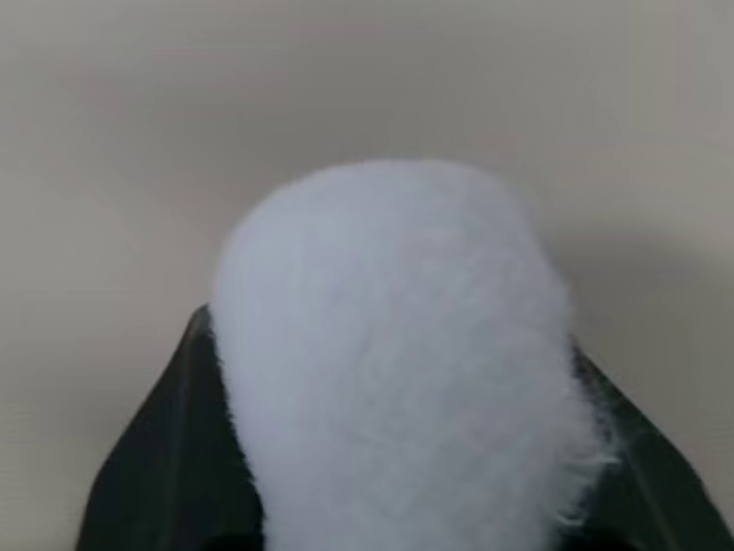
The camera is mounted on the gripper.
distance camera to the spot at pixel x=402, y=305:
2.6 inches
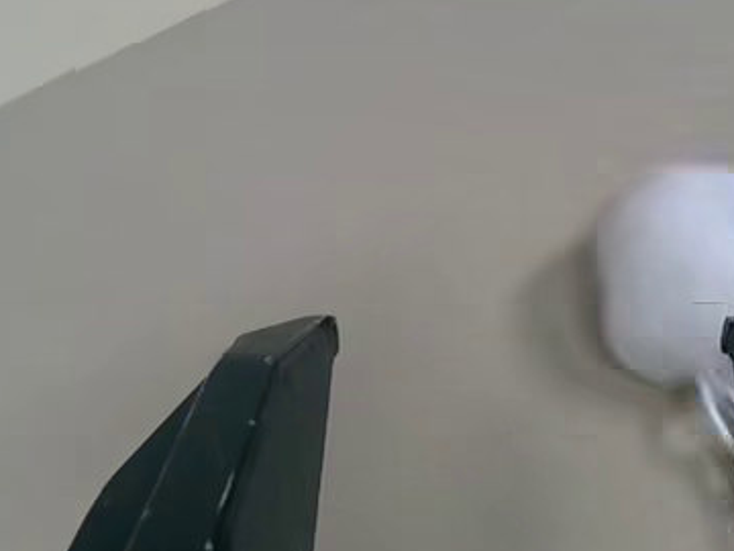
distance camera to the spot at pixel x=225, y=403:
2.9 inches
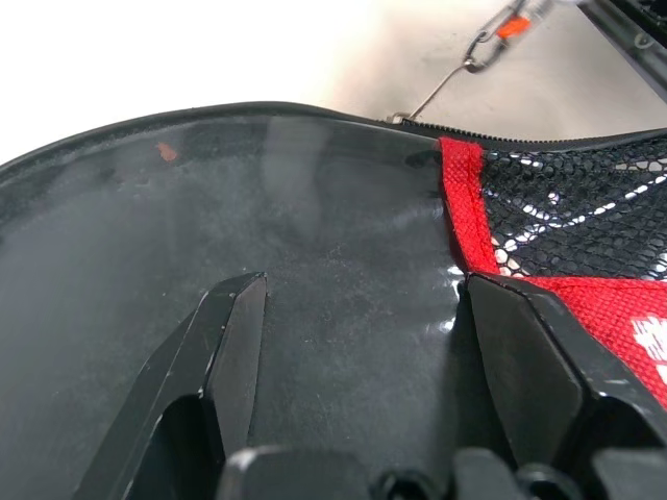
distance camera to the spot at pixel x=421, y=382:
3.7 inches
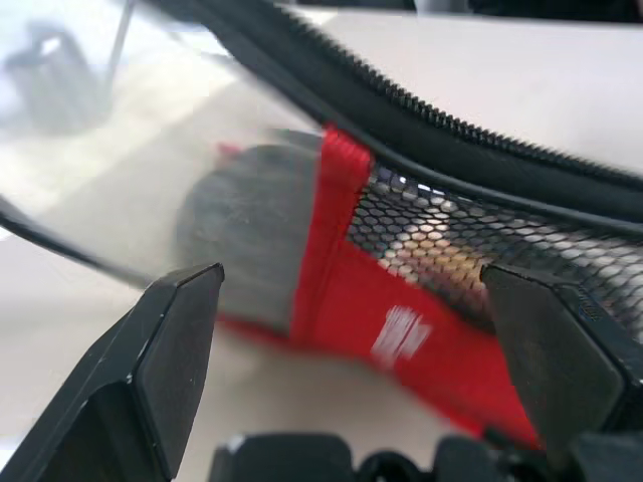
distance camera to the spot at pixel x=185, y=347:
3.0 inches
